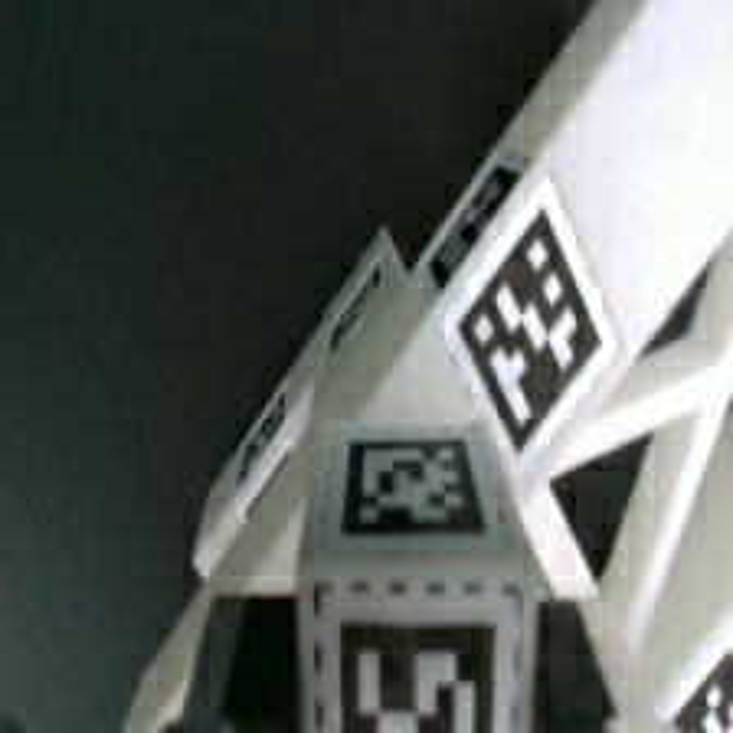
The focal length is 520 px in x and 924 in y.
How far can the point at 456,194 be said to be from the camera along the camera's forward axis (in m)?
0.194

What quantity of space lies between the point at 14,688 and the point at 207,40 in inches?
7.26

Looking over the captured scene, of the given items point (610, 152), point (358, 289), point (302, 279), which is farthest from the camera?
point (302, 279)

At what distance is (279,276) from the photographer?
20.0 cm

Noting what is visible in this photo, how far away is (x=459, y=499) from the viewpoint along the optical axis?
0.248 feet

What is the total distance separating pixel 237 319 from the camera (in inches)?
7.99

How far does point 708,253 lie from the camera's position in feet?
0.336

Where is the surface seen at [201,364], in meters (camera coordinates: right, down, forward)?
(-0.068, 0.001, 0.206)

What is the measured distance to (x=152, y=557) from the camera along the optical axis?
220 mm

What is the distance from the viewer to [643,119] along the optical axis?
99 mm

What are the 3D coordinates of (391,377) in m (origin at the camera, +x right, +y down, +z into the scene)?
(0.004, 0.002, 0.108)

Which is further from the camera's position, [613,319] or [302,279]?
[302,279]

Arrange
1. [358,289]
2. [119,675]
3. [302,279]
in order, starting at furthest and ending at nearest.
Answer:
[119,675] → [302,279] → [358,289]

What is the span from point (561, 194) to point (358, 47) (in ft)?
0.343

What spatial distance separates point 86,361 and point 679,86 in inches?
8.08

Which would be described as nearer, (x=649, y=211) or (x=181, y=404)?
(x=649, y=211)

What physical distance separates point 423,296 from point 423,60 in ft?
0.294

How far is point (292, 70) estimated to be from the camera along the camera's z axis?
7.39 inches

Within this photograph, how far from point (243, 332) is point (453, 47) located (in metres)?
0.100

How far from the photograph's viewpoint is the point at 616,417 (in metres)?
0.119

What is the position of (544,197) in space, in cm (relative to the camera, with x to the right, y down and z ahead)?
(3.4, -1.8, 10.2)

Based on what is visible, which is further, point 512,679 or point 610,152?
point 610,152

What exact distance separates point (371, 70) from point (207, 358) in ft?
0.294
